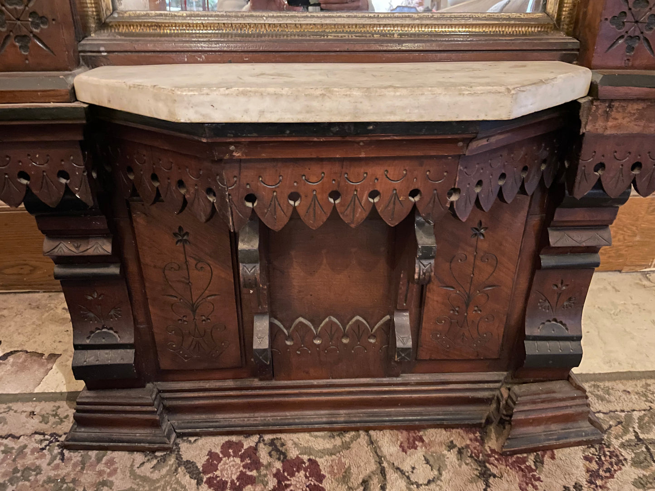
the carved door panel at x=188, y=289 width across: 0.15 meters
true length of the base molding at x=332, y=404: 0.65 meters
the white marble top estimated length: 0.66 meters
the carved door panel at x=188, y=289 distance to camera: 1.11 meters
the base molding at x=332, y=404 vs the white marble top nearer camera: The white marble top
